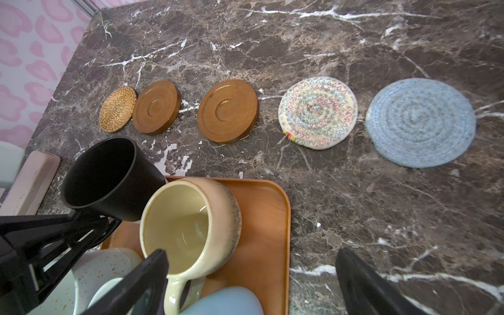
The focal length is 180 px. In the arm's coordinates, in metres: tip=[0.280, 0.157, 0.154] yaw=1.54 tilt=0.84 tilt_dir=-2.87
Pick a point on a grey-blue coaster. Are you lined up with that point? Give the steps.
Grey-blue coaster: at (420, 119)
Where the gripper would land if lowered vertically: (284, 236)
Gap right in the image ≈ 0.169 m
Gap up in the image ≈ 0.122 m
Image right, in the arm's axes = (cos(yaw), sin(yaw)) = (cos(1.54), sin(1.54)) = (0.031, 1.000)
Image up, in the arm's axes = (-sin(yaw), cos(yaw)) = (-1.000, 0.031)
Move = gap right × image right + gap up × image up = 0.169 × (0.031, 1.000) + 0.122 × (-1.000, 0.031) = (-0.117, 0.173) m
Target = tip + move = (0.280, 0.157) + (-0.117, 0.173) = (0.163, 0.330) m
Length of the move = √((-0.117)² + 0.173²) = 0.209 m
Lined up (within 0.02 m)? 0.209 ≥ 0.02, so no
